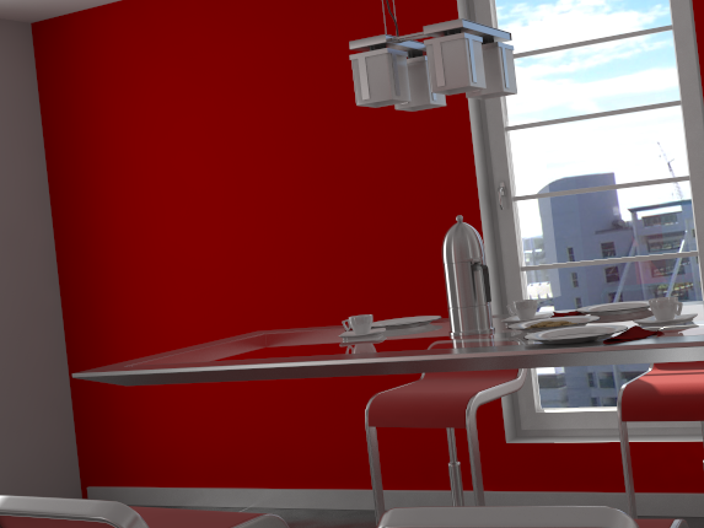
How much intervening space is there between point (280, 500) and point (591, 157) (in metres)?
2.22

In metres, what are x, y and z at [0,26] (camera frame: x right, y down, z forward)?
(-1.83, -1.24, 5.76)

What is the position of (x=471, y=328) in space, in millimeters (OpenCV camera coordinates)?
(284, 153, 2585)

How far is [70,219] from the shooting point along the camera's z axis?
5899mm

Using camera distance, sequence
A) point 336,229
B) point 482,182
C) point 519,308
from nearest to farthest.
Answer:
point 519,308 → point 482,182 → point 336,229

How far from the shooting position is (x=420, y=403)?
3449 millimetres

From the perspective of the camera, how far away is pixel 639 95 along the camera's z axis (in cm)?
443

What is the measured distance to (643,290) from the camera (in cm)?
449

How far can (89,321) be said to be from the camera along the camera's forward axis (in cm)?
589

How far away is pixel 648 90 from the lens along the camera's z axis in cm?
441

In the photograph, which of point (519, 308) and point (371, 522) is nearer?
point (519, 308)

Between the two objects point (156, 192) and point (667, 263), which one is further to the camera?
point (156, 192)

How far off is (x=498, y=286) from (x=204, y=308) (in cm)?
155

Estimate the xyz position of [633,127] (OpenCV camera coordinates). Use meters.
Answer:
(1.17, -0.57, 4.46)

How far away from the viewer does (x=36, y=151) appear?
5.90 metres

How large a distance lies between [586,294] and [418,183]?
2.91 ft

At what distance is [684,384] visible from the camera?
10.1 ft

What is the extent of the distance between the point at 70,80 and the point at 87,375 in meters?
3.41

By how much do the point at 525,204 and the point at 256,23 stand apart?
1.58m

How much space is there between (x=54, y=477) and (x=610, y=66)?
354 cm

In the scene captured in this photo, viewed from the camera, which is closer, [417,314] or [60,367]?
[417,314]

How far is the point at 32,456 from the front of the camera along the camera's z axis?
5.73m

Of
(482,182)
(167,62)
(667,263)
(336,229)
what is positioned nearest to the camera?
(667,263)
